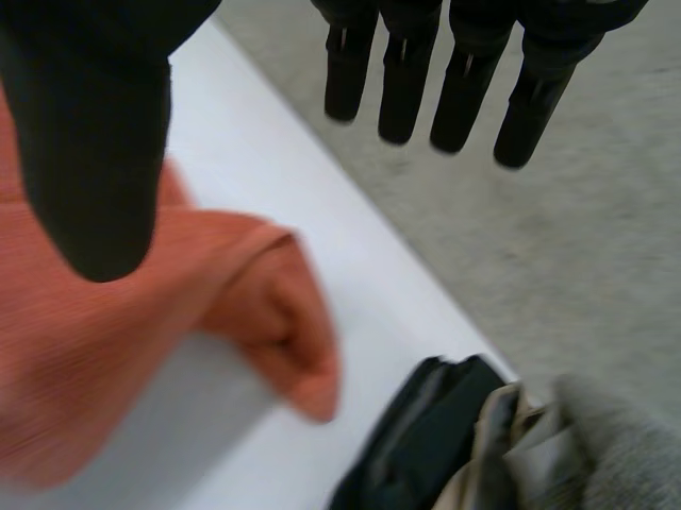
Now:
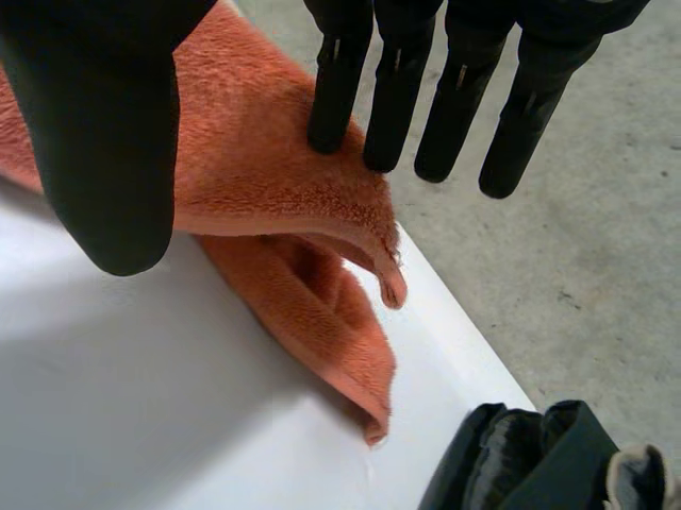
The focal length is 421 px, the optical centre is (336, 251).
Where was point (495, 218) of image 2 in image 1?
[449, 194]
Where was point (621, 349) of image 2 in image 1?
[555, 296]
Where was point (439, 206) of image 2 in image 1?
[403, 186]
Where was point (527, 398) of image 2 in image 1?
[483, 340]
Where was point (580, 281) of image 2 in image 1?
[521, 243]
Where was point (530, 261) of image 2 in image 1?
[480, 230]
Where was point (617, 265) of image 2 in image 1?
[550, 229]
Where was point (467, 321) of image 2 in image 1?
[431, 282]
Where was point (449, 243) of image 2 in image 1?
[413, 218]
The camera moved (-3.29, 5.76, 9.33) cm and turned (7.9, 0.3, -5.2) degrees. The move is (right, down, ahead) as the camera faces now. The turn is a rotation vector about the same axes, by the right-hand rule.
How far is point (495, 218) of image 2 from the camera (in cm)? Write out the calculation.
Same point in image 1: (449, 194)
Lens distortion: small
Without the rotation = (449, 194) rotated by (-7.9, -0.3, 5.2) degrees = (448, 263)
Disparity in x = 448 - 495 = -47 px
Pixels from centre = 448 - 336 = 112 px
Depth = (focal length * move right - pixels from centre * move ahead) / disparity = (421 * (-3.29) - 112 * 9.33) / (-47) = (-1385.09 - 1044.96) / (-47) = -2430.05 / (-47) = 51.7 cm
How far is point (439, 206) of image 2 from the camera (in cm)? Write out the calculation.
Same point in image 1: (403, 186)
Lens distortion: small
Without the rotation = (403, 186) rotated by (-7.9, -0.3, 5.2) degrees = (403, 251)
Disparity in y = 251 - 206 = 45 px
Pixels from centre = 251 - 251 = 0 px
Depth = (focal length * move down - pixels from centre * move ahead) / disparity = (421 * 5.76 - 0 * 9.33) / 45 = (2424.96 - 0) / 45 = 2424.96 / 45 = 53.9 cm
